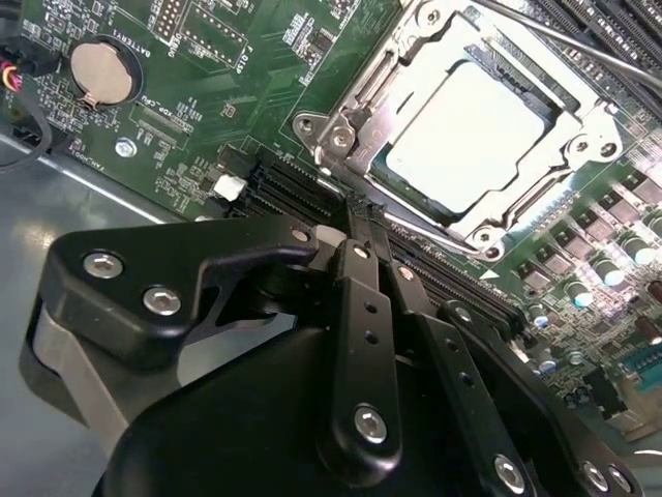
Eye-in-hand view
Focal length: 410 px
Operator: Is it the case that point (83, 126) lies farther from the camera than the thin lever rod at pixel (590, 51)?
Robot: Yes.
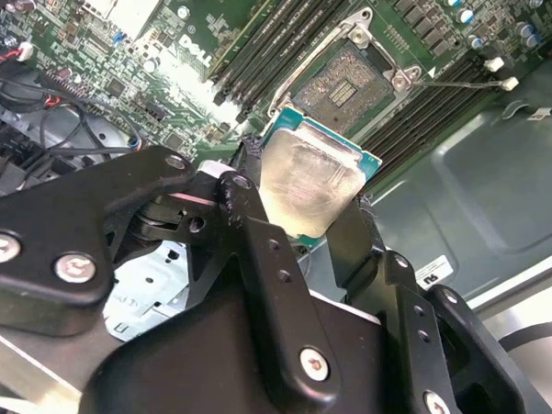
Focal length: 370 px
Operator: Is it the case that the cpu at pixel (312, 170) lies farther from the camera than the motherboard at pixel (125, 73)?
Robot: No.
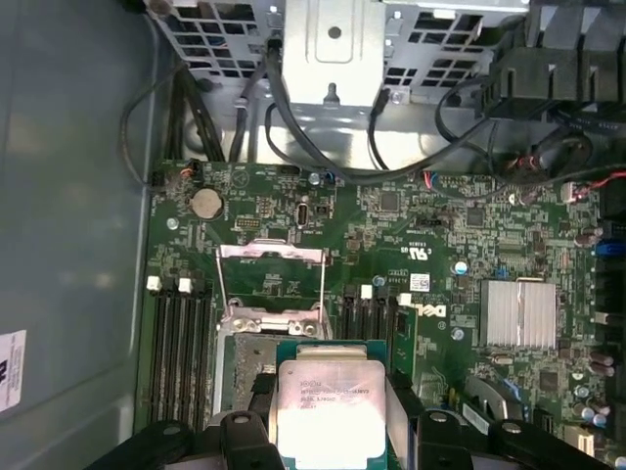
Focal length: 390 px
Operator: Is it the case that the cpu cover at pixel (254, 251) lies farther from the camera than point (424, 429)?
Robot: Yes.
